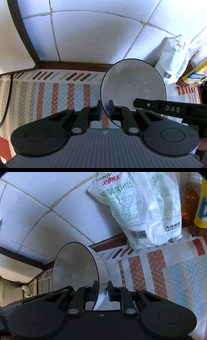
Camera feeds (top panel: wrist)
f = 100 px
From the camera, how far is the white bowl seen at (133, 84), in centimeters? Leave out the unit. 17.2
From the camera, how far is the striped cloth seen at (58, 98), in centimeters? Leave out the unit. 15.7
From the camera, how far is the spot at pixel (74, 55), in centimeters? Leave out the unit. 19.8
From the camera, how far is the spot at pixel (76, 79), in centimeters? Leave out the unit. 17.9
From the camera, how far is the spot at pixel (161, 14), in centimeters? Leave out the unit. 11.0
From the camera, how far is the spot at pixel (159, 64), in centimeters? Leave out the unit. 20.2
